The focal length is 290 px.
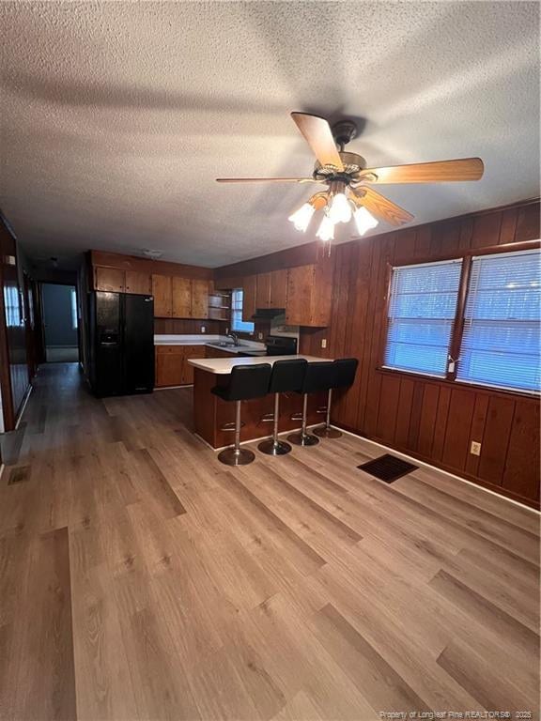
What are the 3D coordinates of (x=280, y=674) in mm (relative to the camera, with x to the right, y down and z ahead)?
(41, 1307, 1212)

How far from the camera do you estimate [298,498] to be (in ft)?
7.89

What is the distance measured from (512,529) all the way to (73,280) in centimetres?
973

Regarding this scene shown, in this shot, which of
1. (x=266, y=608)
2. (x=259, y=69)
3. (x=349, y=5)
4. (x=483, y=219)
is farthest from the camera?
(x=483, y=219)

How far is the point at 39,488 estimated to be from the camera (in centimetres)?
238

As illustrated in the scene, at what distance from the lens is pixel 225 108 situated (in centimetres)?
145

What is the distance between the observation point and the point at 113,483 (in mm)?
2500

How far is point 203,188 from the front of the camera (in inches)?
92.8

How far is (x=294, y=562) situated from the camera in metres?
1.78

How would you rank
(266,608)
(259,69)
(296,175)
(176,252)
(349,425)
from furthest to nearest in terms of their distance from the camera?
(176,252) > (349,425) > (296,175) > (266,608) > (259,69)

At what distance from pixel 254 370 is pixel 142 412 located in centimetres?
246

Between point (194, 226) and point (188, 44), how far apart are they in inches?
92.9

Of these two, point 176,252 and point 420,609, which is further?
point 176,252

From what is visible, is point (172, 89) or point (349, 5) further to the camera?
point (172, 89)

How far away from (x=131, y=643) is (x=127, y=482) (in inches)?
55.5

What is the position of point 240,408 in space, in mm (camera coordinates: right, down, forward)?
(-325, 532, 3203)

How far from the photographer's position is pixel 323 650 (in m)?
1.31

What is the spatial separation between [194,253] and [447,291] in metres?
3.82

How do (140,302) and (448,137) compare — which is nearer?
(448,137)

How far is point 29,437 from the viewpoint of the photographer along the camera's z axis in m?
3.27

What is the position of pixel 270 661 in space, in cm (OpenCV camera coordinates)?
(0, 130, 126)

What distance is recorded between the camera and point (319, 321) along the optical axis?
3.95 meters

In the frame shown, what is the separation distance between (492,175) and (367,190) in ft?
3.44
